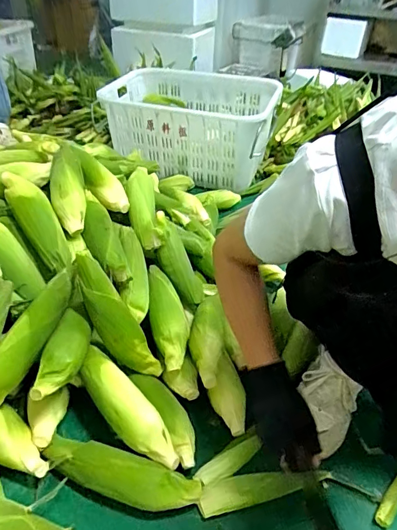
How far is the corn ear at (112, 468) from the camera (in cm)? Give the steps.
Edges: (46, 448), (197, 503)
True size: about 24.2 cm
Size in pixels = sqrt((197 - 46)^2 + (503 - 448)^2) = 161 px
Focal length: about 420 px
Distance = focal length * true size / size in pixels = 420 * 24.2 / 161 = 63.1 cm
